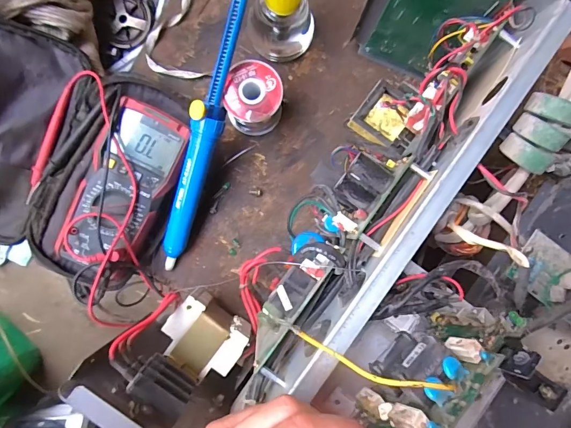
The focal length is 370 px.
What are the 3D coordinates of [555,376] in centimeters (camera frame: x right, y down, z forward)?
(21.4, 12.9, 29.7)

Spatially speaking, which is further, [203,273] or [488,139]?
[203,273]

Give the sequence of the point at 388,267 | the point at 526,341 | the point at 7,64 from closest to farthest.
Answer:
1. the point at 388,267
2. the point at 526,341
3. the point at 7,64

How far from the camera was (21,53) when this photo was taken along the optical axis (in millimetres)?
376

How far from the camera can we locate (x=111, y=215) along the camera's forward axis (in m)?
0.393

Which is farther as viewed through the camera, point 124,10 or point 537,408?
point 124,10

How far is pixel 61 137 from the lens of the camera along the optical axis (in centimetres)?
41.5

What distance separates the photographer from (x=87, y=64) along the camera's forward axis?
0.401 m

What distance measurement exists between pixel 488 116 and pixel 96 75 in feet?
1.230

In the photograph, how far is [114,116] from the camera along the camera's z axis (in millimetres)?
381

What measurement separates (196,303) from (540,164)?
0.314m

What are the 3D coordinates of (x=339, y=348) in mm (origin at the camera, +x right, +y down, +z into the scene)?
(35, 88, 245)

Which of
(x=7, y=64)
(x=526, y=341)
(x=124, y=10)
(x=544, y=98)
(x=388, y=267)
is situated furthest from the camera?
(x=124, y=10)

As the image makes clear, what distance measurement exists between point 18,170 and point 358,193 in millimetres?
384

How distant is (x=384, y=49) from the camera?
424 millimetres

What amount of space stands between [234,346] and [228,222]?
14.4cm

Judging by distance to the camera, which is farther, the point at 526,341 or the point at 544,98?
the point at 526,341

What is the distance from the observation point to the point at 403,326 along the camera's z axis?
29.5 cm

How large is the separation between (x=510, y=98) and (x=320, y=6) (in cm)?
29.6

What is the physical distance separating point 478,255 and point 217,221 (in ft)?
0.909

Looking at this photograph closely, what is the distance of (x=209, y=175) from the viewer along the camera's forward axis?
17.40 inches

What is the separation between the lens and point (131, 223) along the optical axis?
399mm

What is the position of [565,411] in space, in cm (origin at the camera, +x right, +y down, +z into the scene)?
(20.4, 14.4, 27.4)
